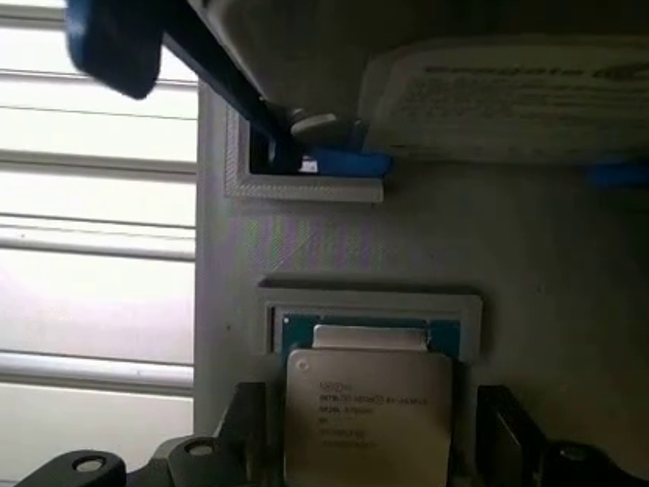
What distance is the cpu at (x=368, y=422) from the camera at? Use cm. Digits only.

15.6

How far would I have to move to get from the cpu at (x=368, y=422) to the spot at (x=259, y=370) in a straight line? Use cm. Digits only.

3.3

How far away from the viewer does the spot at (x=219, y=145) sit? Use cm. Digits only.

16.4

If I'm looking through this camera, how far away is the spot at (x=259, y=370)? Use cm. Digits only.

16.9

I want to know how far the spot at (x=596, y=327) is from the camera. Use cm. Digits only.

16.6

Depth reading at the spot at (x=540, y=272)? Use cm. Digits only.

16.4

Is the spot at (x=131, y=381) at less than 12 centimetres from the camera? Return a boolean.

false

